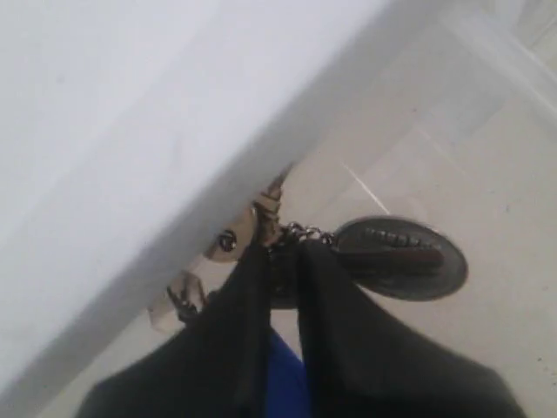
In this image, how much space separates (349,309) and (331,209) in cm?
21.5

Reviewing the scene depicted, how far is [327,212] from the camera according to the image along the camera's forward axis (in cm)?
29.5

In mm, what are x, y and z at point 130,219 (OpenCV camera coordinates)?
(-28, 6, 81)

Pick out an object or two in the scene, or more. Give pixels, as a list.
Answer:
- blue tag (283, 387)
- keys (233, 239)
- dark grey oval fob (400, 259)

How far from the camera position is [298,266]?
108mm

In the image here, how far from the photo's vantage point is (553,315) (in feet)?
0.81

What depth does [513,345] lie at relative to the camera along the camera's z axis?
0.821ft

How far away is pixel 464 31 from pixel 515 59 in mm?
37

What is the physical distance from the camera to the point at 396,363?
0.06 m

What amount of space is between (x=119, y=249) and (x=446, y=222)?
0.779 ft

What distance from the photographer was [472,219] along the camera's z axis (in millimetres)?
270

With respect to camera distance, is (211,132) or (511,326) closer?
(211,132)

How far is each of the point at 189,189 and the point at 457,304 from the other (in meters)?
0.23

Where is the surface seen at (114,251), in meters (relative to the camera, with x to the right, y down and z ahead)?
(-0.031, 0.012, 0.081)

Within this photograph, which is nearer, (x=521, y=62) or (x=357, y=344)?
(x=357, y=344)

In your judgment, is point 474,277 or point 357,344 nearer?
point 357,344

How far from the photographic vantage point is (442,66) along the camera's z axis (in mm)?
287

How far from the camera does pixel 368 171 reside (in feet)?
0.96
